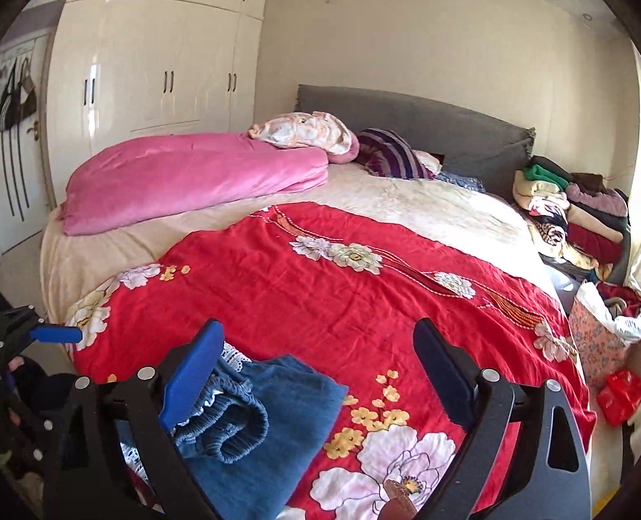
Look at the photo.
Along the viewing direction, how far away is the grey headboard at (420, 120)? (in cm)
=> 168.9 centimeters.
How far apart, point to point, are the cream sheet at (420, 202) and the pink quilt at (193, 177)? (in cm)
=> 89.9 centimeters.
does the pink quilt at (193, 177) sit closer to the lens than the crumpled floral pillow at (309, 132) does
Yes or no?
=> Yes.
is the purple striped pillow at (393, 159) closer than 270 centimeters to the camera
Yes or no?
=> Yes.
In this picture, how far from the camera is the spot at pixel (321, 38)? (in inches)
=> 72.9 inches.
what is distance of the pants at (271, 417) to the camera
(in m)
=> 0.221 meters.
